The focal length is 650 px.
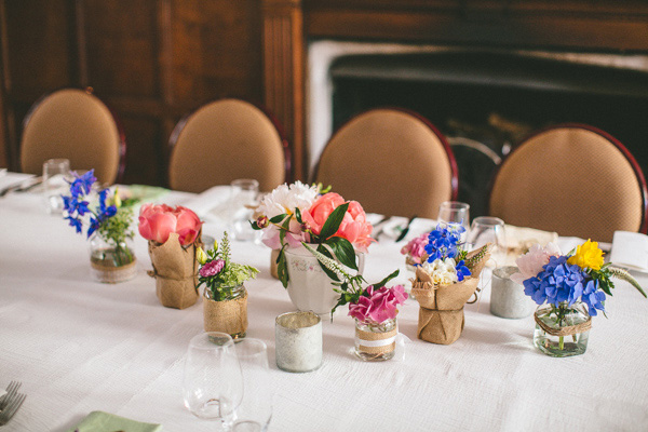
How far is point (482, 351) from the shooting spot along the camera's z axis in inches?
41.5

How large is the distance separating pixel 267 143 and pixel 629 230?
45.0 inches

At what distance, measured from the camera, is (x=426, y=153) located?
1.96 m

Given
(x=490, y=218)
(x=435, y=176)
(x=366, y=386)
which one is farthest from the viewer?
(x=435, y=176)

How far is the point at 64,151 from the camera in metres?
2.47

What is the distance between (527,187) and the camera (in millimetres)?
1846

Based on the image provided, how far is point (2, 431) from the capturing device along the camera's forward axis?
86 cm

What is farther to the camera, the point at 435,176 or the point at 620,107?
the point at 620,107

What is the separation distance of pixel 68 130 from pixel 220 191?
3.06 feet

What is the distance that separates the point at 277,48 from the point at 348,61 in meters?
0.35

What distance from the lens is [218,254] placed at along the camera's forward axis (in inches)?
41.8

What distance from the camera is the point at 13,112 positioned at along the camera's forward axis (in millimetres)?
3898

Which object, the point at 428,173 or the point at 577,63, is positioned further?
the point at 577,63

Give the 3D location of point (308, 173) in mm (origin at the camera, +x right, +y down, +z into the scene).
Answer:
(-81, -220, 3355)

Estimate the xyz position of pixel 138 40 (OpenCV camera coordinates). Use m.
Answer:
(-0.99, -0.94, 3.48)

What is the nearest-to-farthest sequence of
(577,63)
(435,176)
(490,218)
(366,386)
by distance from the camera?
1. (366,386)
2. (490,218)
3. (435,176)
4. (577,63)

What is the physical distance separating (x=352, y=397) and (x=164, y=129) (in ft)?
9.41

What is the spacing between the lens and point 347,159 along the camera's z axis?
2.06 metres

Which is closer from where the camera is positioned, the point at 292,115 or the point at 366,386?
the point at 366,386

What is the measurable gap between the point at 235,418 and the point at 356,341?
272mm

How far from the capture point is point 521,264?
1.00 metres

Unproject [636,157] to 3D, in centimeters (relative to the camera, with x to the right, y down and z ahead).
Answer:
(138, -26, 287)

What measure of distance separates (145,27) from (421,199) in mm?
2146
